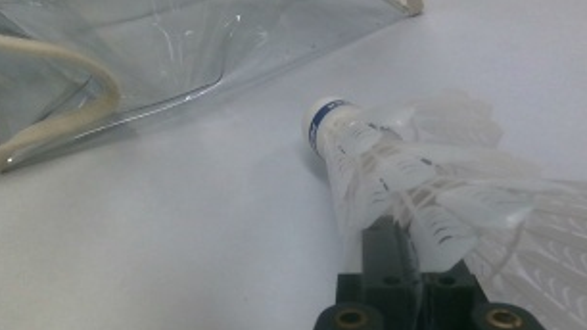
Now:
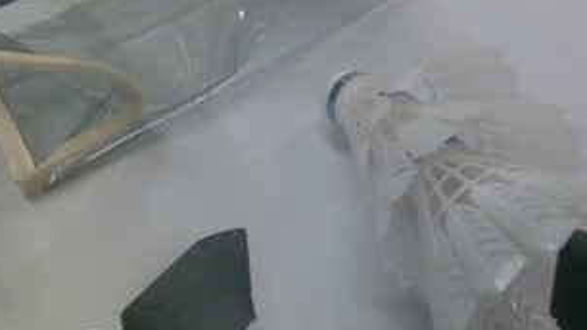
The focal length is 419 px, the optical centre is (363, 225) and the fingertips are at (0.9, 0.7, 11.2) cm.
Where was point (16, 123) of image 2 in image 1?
out of view
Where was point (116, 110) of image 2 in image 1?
[91, 98]
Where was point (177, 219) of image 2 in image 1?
[137, 223]
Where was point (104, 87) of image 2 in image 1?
[83, 73]
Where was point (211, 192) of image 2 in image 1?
[178, 200]
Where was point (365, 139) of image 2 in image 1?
[348, 166]
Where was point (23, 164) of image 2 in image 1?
out of view
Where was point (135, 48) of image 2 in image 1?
[116, 38]
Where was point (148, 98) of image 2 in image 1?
[125, 92]
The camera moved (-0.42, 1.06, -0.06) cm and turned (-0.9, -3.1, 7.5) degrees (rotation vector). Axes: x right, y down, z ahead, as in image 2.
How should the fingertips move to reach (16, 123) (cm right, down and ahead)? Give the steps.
Same point in image 1: out of view, so can't triangulate
Depth ≈ 22.2 cm
Right of the camera ≈ -18.7 cm
Down from the camera ≈ -5.5 cm
From the fingertips = (right, down, depth) - fingertips = (-18.7, -5.5, 22.2) - (0.9, 0.7, 11.2) = (-19.6, -6.2, 11.0) cm
Would closing now pinch that exact spot? no
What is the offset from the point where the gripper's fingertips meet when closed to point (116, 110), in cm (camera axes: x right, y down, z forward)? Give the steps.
Same point in image 1: (91, 98)
Lens distortion: small, but there's too little parallax to triangulate reliably
Depth ≈ 20.3 cm
Right of the camera ≈ -12.1 cm
Down from the camera ≈ -5.7 cm
From the fingertips = (right, down, depth) - fingertips = (-12.1, -5.7, 20.3) - (0.9, 0.7, 11.2) = (-13.0, -6.4, 9.1) cm
Would closing now pinch that exact spot? no
